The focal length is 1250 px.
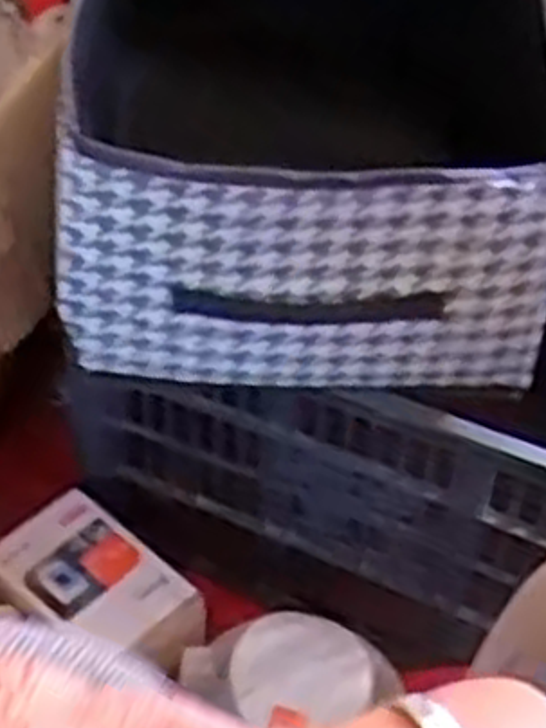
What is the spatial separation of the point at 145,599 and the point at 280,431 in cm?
16.3

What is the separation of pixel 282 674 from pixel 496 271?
1.113 ft

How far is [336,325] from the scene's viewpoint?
73.7cm

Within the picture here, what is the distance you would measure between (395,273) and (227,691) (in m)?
0.343

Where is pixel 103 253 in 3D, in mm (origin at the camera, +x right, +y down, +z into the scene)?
(-97, -64, 709)

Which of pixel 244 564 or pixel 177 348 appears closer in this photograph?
pixel 177 348

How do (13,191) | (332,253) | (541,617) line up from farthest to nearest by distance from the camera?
(13,191) > (332,253) > (541,617)

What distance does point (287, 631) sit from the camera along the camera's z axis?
906mm

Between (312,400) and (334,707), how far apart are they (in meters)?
0.213

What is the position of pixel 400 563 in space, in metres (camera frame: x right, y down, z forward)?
(0.093, 0.144, 0.916)

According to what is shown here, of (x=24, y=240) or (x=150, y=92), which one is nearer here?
(x=24, y=240)

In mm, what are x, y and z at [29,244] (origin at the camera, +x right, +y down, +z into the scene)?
(-176, -87, 896)

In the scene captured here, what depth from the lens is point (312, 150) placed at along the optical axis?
99.7cm

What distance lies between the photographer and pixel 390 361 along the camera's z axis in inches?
30.18

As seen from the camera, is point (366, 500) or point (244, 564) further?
point (244, 564)

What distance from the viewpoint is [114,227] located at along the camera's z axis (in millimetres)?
690

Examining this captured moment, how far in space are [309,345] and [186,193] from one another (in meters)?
0.139

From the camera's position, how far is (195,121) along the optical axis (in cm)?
99.1

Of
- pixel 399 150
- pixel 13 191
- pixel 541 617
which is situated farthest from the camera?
pixel 399 150

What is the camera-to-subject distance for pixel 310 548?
95.3 cm

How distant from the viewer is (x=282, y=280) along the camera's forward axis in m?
0.706

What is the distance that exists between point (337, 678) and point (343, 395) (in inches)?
8.27

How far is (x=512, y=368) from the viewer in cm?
78.5
